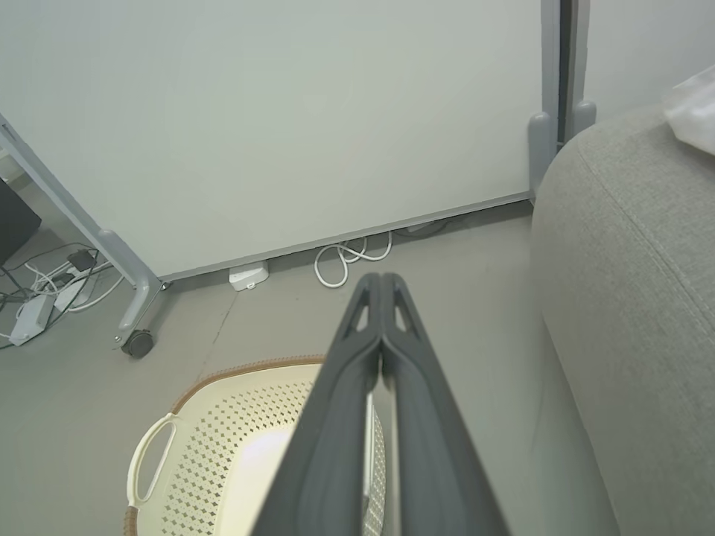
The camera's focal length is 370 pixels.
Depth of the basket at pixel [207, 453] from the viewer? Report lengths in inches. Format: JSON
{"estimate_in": 21.4}

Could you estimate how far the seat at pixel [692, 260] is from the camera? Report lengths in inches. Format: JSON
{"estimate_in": 8.3}

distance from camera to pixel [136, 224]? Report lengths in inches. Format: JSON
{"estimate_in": 33.0}

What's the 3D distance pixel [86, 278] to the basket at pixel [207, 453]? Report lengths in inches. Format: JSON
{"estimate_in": 37.7}

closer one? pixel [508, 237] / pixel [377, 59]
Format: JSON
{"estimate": "pixel [377, 59]"}

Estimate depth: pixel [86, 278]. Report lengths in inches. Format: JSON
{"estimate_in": 47.5}

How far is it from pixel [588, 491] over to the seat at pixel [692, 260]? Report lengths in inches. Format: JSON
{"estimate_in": 13.8}

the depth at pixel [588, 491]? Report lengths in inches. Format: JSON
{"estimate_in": 16.3}

